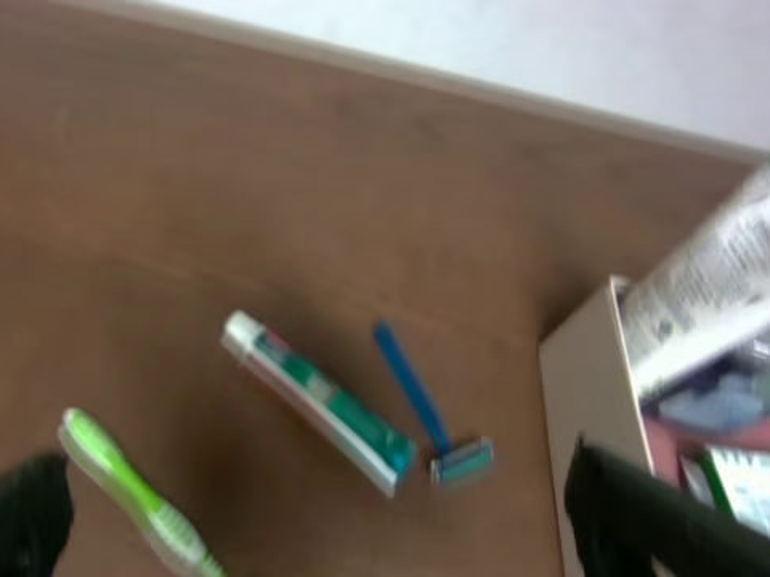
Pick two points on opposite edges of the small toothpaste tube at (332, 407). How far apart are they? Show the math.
Real size ≈ 15.0 cm
Edges: (231, 314), (404, 473)
Size in the image = √((404 - 231)² + (473 - 314)²) = 235 px
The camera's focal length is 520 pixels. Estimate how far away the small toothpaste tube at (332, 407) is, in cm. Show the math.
Distance from the camera = focal length · real size / size in the image = 520 · 15.0 / 235 = 33.2 cm
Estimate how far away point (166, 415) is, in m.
0.33
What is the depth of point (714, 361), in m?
0.30
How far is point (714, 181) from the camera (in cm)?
54.2
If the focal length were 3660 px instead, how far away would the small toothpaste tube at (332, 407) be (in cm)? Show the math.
Distance from the camera = focal length · real size / size in the image = 3660 · 15.0 / 235 = 233.6 cm
